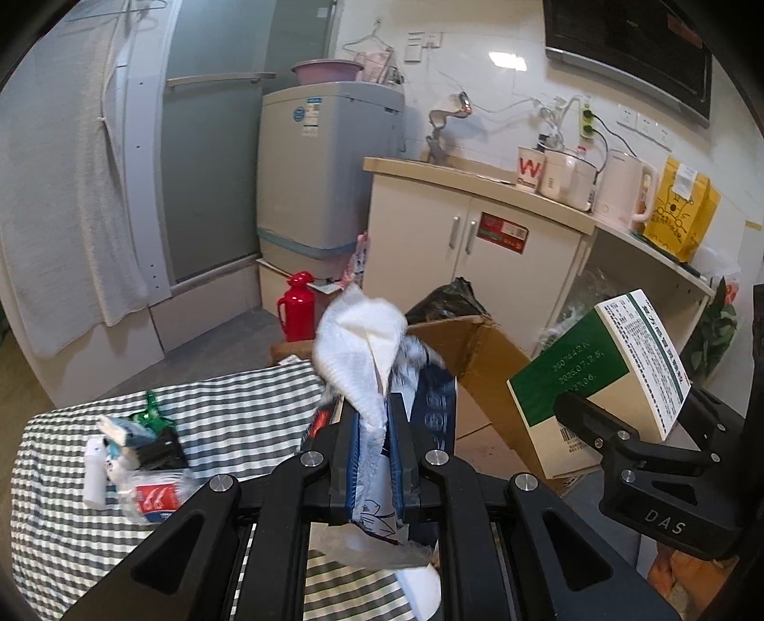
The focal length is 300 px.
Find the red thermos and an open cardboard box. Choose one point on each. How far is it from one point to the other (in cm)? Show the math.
Red thermos: pixel (299, 306), depth ~ 105.4 cm
Open cardboard box: pixel (482, 354), depth ~ 45.3 cm
Difference in the image plane ~ 45.9 cm
Depth difference = 105.4 - 45.3 = 60.1 cm
Total distance = sqrt(difference in the image plane**2 + depth difference**2) = sqrt(45.9**2 + 60.1**2) = 75.6 cm
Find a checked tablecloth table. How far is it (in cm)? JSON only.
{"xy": [229, 411], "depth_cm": 35.3}
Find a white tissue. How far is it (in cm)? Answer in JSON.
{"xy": [358, 349], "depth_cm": 12.2}
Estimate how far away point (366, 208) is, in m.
1.078
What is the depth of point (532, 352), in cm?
83.6
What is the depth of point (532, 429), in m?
0.156
